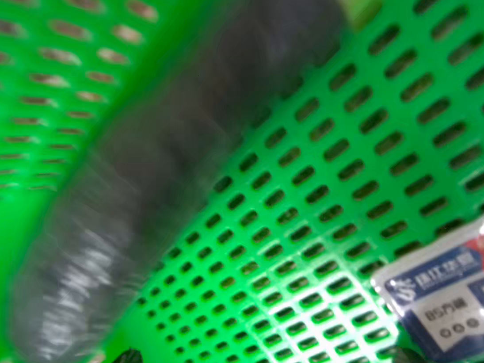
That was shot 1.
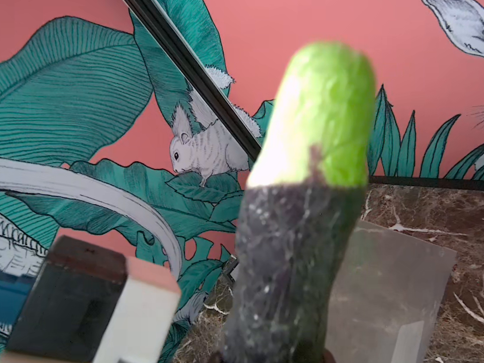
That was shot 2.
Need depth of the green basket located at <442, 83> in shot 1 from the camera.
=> The picture puts the green basket located at <442, 83> in shot 1 at a depth of 6.6 centimeters.
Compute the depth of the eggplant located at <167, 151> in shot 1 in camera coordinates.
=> The eggplant located at <167, 151> in shot 1 sits 7.4 centimeters from the camera.
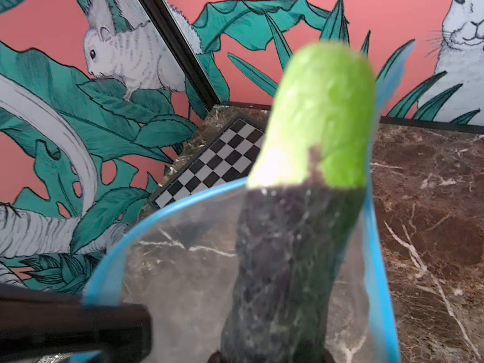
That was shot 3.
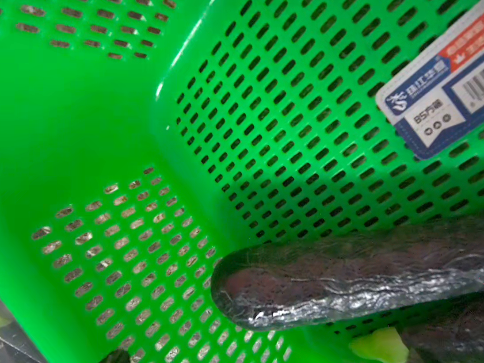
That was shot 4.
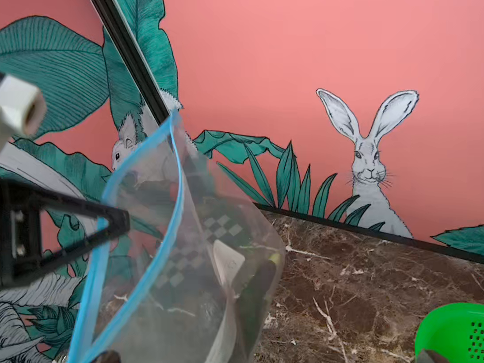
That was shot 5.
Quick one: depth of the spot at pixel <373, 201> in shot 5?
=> The distance from the camera to the spot at pixel <373, 201> in shot 5 is 59.0 centimeters.
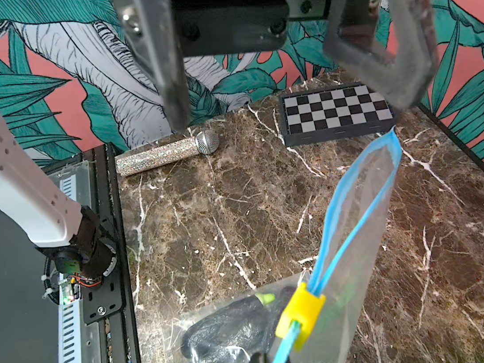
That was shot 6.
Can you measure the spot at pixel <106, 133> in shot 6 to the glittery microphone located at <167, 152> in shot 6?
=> The glittery microphone located at <167, 152> in shot 6 lies at a distance from the spot at pixel <106, 133> in shot 6 of about 19.0 centimeters.
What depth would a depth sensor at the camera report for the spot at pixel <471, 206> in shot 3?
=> Seen from the camera, the spot at pixel <471, 206> in shot 3 lies at a depth of 35.4 centimeters.
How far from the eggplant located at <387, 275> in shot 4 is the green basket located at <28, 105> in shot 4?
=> The actual distance between the green basket located at <28, 105> in shot 4 and the eggplant located at <387, 275> in shot 4 is close to 15.9 centimeters.
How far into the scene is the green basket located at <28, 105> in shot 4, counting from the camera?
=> From the look of it, the green basket located at <28, 105> in shot 4 is 13.0 centimeters from the camera.
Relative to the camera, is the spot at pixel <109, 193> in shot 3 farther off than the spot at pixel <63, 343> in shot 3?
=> Yes.
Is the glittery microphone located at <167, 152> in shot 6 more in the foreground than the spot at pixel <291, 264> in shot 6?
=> No.
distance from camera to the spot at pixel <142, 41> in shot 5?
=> The camera is separated from the spot at pixel <142, 41> in shot 5 by 72.8 centimeters.
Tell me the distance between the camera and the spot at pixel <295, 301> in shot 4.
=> The picture puts the spot at pixel <295, 301> in shot 4 at a depth of 12.7 centimeters.
